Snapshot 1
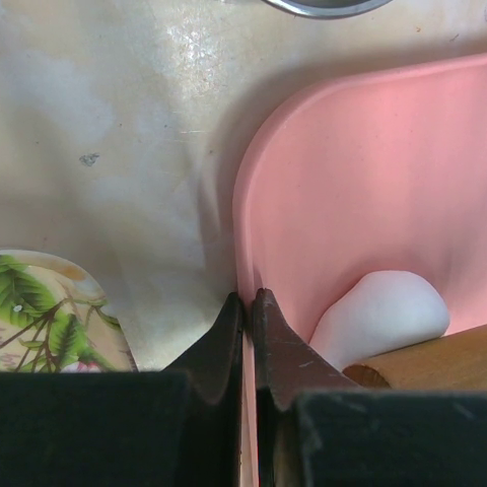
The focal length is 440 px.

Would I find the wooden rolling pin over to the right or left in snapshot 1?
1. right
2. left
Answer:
1. right
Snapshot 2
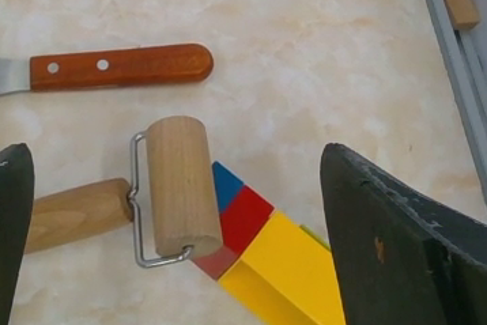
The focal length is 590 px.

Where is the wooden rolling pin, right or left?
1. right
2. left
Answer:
2. left
